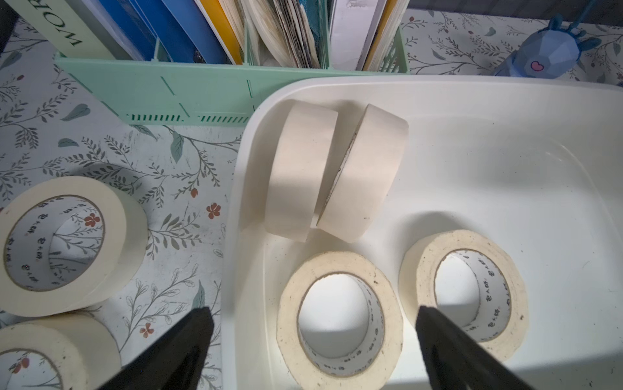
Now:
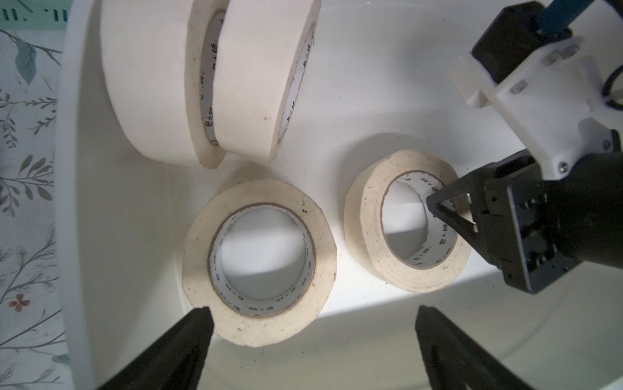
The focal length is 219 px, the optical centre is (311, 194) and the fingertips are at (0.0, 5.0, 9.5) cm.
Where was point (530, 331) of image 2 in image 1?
out of view
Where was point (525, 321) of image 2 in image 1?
out of view
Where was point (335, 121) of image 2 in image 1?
[395, 199]
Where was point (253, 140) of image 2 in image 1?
[350, 230]
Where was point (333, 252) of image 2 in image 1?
[400, 323]
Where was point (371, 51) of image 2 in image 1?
[425, 141]
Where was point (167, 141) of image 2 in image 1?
[292, 226]
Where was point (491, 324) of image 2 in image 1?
out of view
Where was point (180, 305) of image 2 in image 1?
[267, 353]
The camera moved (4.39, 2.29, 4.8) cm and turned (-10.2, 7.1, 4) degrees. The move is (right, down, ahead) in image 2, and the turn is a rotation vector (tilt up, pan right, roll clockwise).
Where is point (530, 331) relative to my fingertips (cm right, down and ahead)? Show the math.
Same point in image 1: out of view, so can't triangulate
Depth ≈ 21.1 cm
Right of the camera ≈ 21.3 cm
Down from the camera ≈ 12.4 cm
Offset = (right, down, depth) - fingertips = (21.3, 12.4, 21.1) - (0.0, 5.0, 9.5) = (21.3, 7.4, 11.6) cm
Between the fingers? no
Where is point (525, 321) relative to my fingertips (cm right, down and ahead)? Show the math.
Same point in image 1: out of view, so can't triangulate
Depth ≈ 22.2 cm
Right of the camera ≈ 21.8 cm
Down from the camera ≈ 12.2 cm
Offset = (right, down, depth) - fingertips = (21.8, 12.2, 22.2) - (0.0, 5.0, 9.5) = (21.8, 7.2, 12.7) cm
Between the fingers? no
